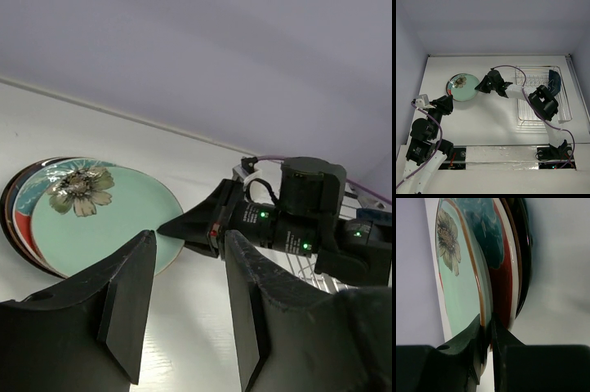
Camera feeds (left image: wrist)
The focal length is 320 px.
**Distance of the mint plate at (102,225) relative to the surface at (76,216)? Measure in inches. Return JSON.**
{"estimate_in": 1.5}

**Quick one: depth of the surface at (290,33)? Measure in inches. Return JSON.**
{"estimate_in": 26.6}

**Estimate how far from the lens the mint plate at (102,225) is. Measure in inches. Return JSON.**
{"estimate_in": 17.8}

